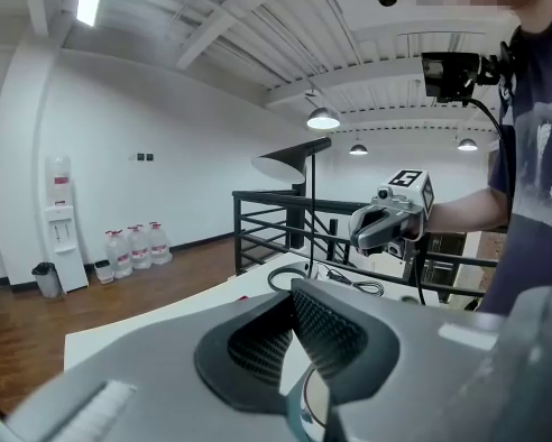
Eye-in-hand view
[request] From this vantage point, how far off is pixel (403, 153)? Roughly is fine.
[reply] 385 cm
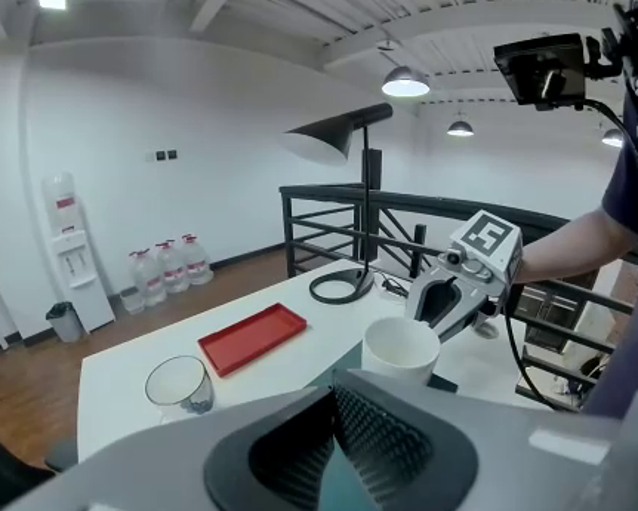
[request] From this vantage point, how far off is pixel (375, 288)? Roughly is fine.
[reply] 61 cm
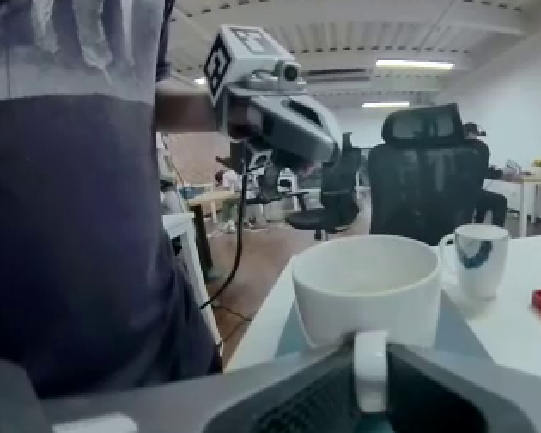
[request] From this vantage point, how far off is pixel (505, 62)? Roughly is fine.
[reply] 237 cm
